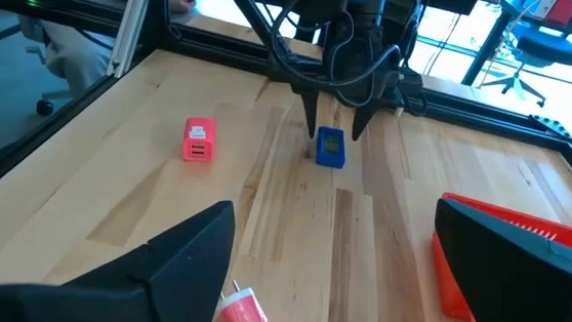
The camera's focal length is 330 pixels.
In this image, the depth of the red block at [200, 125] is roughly 37.4 cm.
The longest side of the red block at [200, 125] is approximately 4.9 cm.
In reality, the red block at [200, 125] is 3.2 cm wide.
